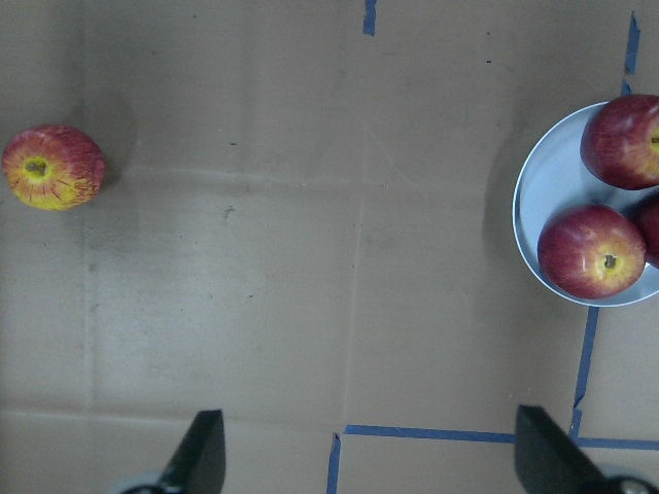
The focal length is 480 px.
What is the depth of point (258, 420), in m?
0.47
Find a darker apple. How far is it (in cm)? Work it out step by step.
Position in the image: (621, 134)
Opposite edges: (619, 97), (619, 187)
Size in the image = 187 - 97 = 90 px
True size: about 7.2 cm
Distance = focal length * true size / size in the image = 480 * 7.2 / 90 = 38.4 cm
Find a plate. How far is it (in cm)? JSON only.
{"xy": [554, 180], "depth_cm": 43.2}
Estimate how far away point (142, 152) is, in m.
0.43
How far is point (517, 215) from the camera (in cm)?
43.4
